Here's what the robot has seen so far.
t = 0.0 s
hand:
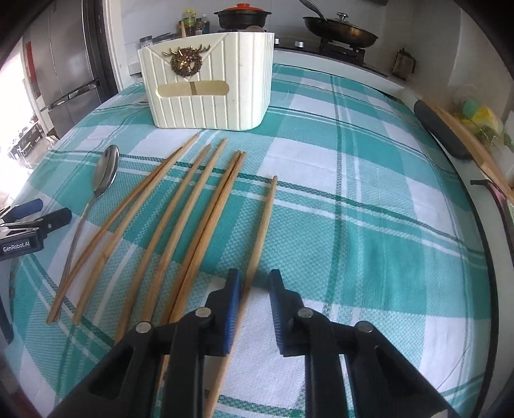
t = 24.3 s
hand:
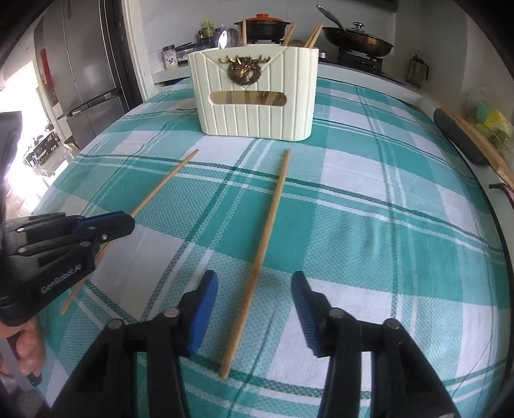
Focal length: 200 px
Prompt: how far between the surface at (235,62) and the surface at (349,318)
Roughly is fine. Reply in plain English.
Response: Straight-line distance, the surface at (235,62) to the surface at (349,318): 10 in.

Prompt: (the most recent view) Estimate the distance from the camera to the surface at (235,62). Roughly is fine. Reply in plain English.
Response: The z-distance from the camera to the surface at (235,62) is 7 in.

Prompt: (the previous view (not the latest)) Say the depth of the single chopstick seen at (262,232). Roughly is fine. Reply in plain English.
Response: The camera sees the single chopstick seen at (262,232) at a depth of 6 in.

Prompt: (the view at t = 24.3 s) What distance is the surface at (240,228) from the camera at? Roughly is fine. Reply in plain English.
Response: By my estimate, the surface at (240,228) is 6 in from the camera.

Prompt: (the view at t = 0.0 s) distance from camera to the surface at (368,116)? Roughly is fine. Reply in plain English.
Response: From the lens, the surface at (368,116) is about 11 in away.

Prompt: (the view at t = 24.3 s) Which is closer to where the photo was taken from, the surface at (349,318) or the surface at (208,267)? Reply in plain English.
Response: Of the surface at (349,318) and the surface at (208,267), the lower depth value goes to the surface at (349,318).

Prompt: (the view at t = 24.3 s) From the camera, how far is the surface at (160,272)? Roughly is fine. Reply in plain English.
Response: The surface at (160,272) sits 5 in from the camera.

